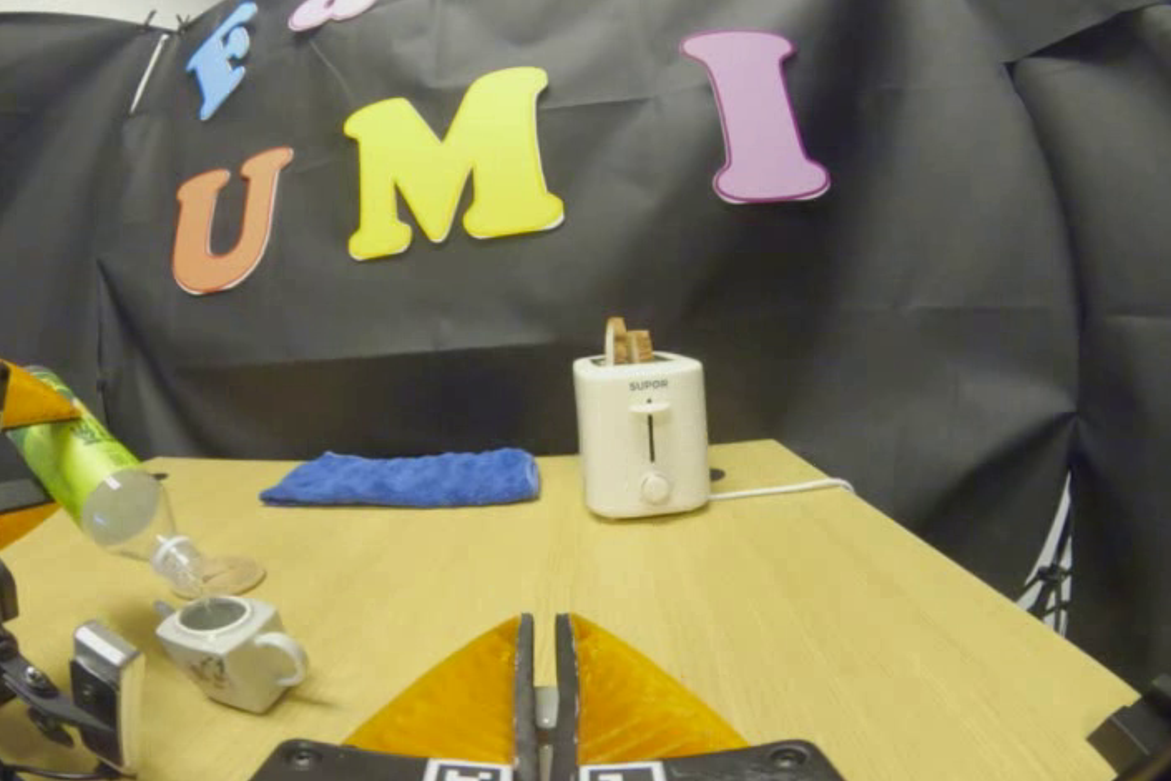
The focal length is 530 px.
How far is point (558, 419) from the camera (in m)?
0.749
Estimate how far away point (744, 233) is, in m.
0.636
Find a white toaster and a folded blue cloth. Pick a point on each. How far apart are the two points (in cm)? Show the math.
White toaster: pixel (643, 434), depth ≈ 48.7 cm
Folded blue cloth: pixel (404, 477), depth ≈ 64.5 cm
Difference in the image plane ≈ 28.4 cm
Depth difference = 64.5 − 48.7 = 15.8 cm
Straight-line distance = √(difference in the image plane² + depth difference²) = √(28.4² + 15.8²) = 32.5 cm
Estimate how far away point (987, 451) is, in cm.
54.0
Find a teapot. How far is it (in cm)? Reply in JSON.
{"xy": [228, 650], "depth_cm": 18.9}
